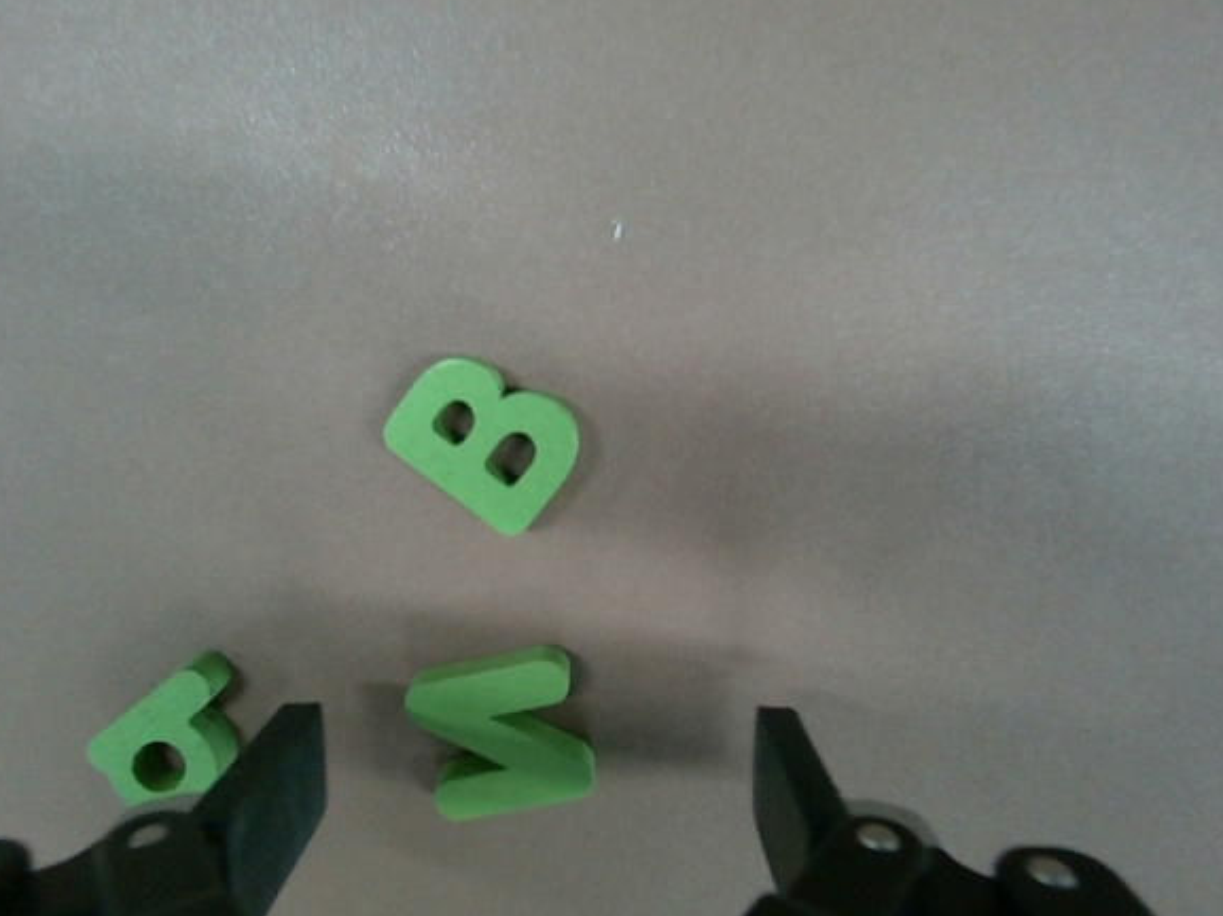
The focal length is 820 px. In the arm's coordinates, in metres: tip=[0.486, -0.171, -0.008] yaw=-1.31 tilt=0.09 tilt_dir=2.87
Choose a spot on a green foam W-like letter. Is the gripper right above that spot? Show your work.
Green foam W-like letter: at (524, 764)
Going straight down, the gripper lands at: (538, 760)
Error right in the picture ≈ -0.001 m
Error up in the picture ≈ 0.002 m
Picture right, in the arm's axes = (cos(yaw), sin(yaw)) = (cos(-1.31), sin(-1.31)) = (0.258, -0.966)
Picture up, in the arm's axes = (-sin(yaw), cos(yaw)) = (0.966, 0.258)
Move = error right × picture right + error up × picture up = -0.001 × (0.258, -0.966) + 0.002 × (0.966, 0.258) = (0.002, 0.001) m
Goal = tip + move = (0.486, -0.171) + (0.002, 0.001) = (0.488, -0.170) m
Length of the move = √(0.002² + 0.001²) = 0.002 m
Lined up (within 0.02 m)? 0.002 < 0.02, so yes
